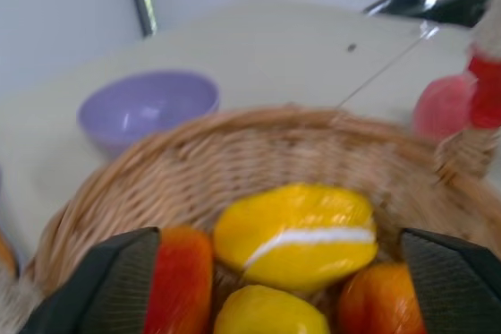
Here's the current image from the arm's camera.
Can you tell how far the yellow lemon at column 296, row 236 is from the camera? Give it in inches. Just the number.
7.6
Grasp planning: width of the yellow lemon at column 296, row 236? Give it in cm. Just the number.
5.9
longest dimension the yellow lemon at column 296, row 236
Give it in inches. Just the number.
3.6
